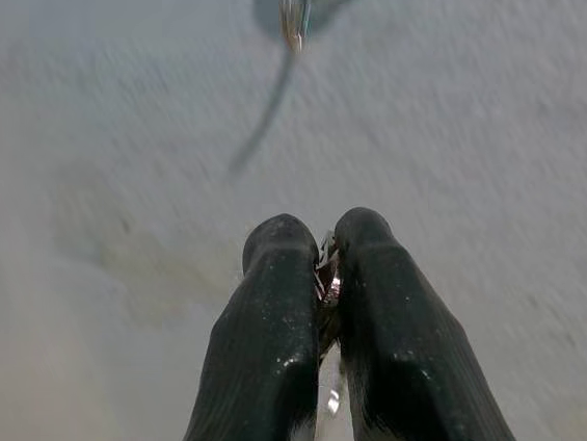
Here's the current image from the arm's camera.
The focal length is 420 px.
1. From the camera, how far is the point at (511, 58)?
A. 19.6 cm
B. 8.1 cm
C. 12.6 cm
C
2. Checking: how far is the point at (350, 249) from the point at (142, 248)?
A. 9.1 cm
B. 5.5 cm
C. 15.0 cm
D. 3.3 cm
C
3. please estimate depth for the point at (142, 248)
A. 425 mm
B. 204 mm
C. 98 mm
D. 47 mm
B
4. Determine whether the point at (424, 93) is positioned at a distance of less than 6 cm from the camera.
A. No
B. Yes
A
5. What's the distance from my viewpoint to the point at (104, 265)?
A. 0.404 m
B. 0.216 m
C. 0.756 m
B
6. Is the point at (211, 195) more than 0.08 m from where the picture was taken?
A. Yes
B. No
A
